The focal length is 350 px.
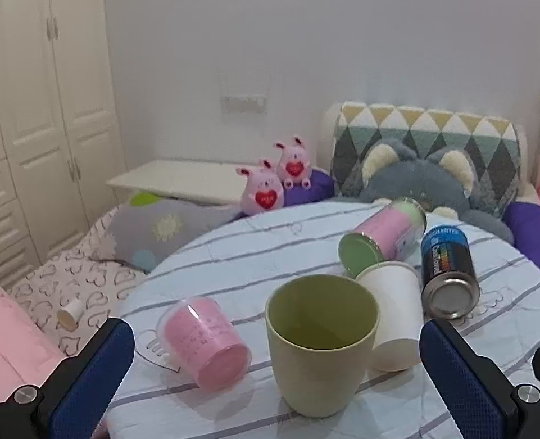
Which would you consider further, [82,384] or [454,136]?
[454,136]

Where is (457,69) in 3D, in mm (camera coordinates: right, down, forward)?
(662, -530, 1015)

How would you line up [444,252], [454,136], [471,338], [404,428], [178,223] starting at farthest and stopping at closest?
[178,223]
[454,136]
[444,252]
[471,338]
[404,428]

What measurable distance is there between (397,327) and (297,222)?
0.31 meters

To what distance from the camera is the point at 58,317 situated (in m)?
0.94

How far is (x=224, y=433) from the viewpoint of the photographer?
23.2 cm

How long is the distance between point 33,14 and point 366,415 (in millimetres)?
2047

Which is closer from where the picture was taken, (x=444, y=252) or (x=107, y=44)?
(x=444, y=252)

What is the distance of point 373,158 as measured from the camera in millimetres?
1045

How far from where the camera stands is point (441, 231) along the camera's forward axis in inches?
14.92

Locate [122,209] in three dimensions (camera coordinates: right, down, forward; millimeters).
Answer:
(-614, -40, 1351)

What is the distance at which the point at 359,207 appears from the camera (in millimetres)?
592

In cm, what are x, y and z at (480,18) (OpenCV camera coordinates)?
(72.4, -69.8, 88.6)

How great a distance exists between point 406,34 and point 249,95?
724 millimetres

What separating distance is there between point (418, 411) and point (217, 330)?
0.18 m

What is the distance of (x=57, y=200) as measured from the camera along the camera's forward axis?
165.4 centimetres

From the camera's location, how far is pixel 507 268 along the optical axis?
385mm

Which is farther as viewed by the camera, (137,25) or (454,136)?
(137,25)

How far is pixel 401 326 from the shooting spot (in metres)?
0.26

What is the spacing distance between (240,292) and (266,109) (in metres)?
1.19

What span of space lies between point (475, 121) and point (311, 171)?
0.60 m

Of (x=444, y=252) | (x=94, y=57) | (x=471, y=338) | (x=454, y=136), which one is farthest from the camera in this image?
(x=94, y=57)

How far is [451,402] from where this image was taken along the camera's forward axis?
0.08 metres
